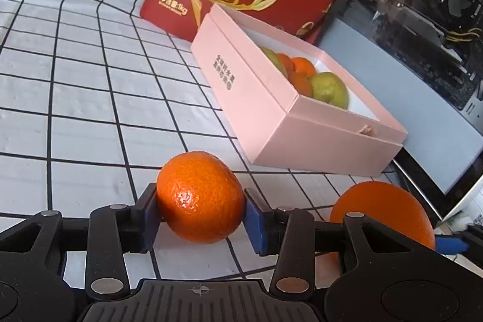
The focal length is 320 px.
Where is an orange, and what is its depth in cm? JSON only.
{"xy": [199, 194], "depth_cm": 12.6}
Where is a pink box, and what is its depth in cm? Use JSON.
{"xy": [281, 128], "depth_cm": 22.6}
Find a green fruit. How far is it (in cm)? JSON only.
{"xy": [330, 90], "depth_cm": 36.1}
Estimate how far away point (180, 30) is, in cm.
40.5
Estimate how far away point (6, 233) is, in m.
0.07
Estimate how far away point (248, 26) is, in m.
0.39
